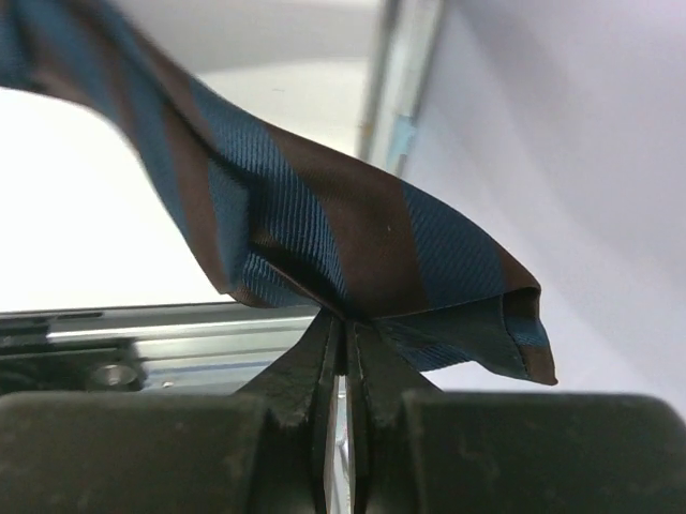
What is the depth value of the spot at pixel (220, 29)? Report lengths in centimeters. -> 19.4 cm
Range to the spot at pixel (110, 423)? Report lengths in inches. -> 1.3 in
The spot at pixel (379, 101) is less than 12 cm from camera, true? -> no
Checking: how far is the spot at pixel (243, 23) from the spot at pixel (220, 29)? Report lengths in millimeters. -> 10 mm
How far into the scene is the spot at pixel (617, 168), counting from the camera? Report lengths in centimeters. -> 13.6 cm
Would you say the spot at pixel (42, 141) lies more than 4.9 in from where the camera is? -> yes
